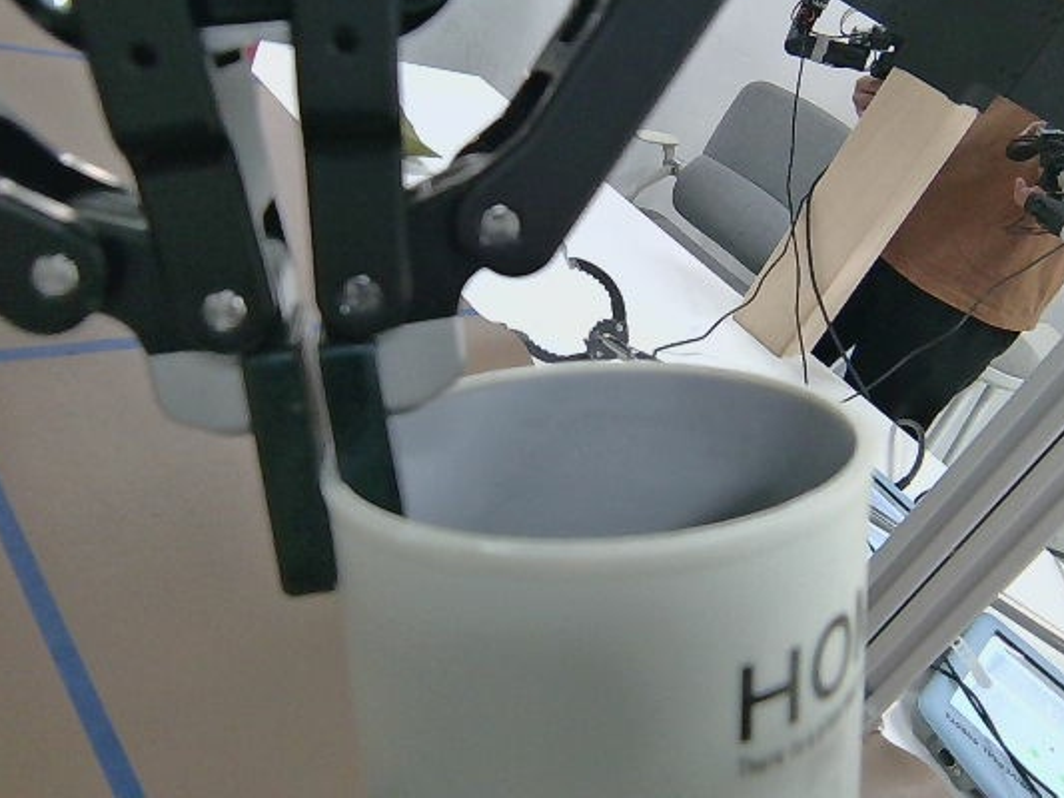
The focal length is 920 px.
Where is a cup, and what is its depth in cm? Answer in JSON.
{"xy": [609, 599], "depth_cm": 10.8}
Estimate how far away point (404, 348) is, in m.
0.131
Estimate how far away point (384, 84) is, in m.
0.113
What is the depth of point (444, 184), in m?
0.130
